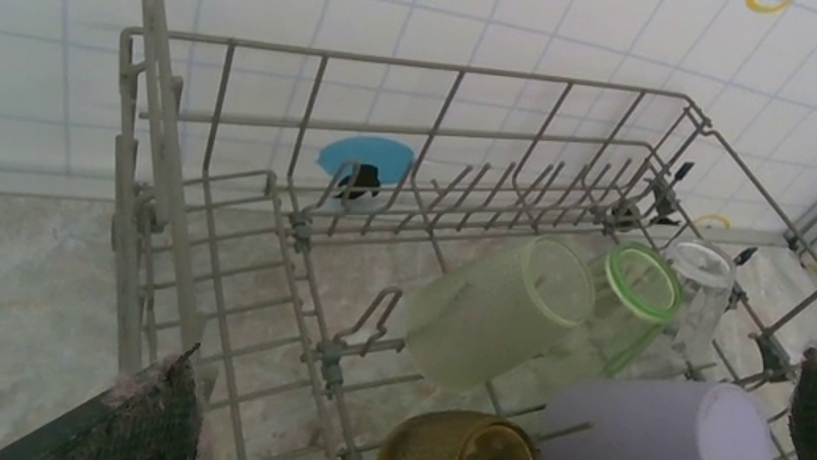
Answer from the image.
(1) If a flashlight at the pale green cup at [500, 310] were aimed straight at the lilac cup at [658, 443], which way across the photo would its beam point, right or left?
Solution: right
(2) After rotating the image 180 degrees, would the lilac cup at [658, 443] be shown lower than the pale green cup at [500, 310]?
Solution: no
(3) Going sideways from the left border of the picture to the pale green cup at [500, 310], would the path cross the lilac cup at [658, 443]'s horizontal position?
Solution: no
